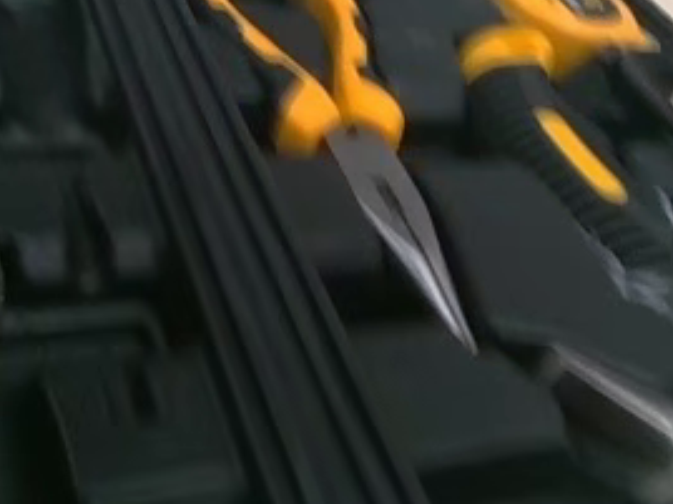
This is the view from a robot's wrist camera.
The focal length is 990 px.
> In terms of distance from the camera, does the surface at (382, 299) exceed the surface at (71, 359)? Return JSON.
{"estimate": true}
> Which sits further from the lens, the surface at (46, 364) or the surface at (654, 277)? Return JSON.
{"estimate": "surface at (654, 277)"}
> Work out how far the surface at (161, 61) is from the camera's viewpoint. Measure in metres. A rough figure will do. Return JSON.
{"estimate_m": 0.25}
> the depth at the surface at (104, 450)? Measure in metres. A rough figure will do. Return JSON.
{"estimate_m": 0.17}
